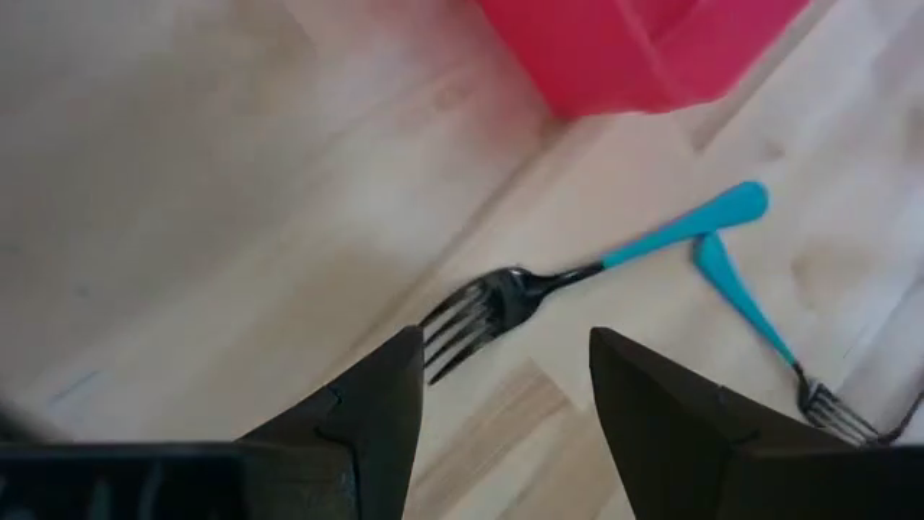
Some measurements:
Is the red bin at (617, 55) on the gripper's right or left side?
right
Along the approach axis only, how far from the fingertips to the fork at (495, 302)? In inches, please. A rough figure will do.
3in
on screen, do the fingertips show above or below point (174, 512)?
above
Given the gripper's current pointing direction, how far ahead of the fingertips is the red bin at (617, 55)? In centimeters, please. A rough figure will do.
6cm
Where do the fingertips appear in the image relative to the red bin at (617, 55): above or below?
below
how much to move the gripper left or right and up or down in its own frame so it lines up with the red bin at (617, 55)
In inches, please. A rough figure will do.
1in right and 3in up
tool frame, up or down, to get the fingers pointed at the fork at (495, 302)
down
